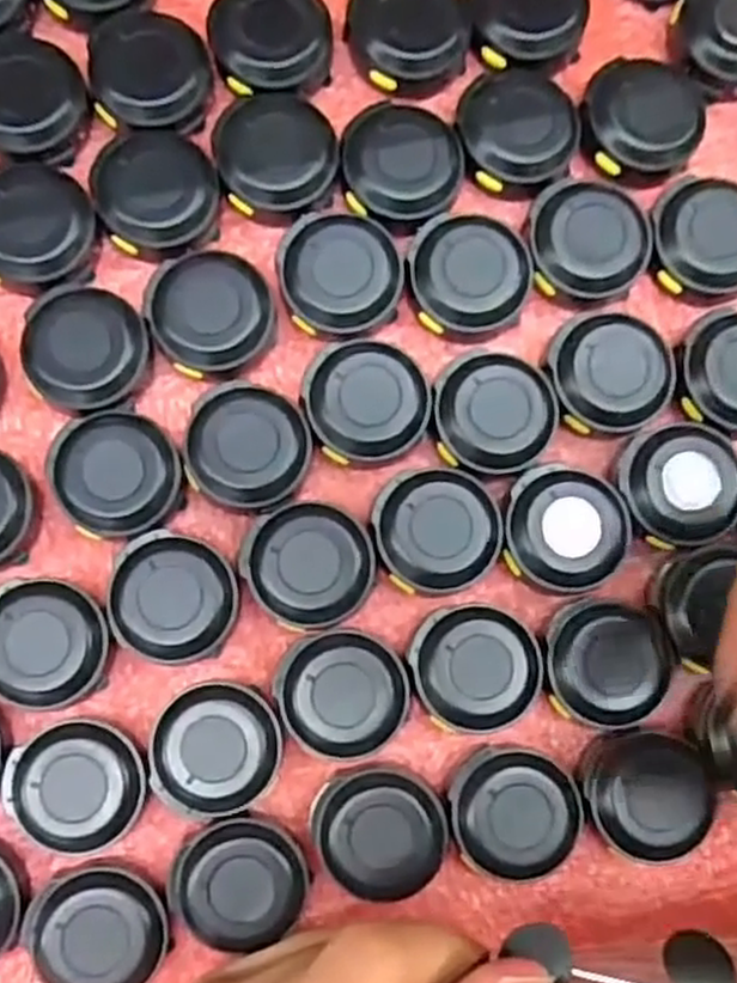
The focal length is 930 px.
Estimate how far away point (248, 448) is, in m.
0.214
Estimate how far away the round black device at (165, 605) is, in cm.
21.3
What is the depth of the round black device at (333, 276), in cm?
22.4
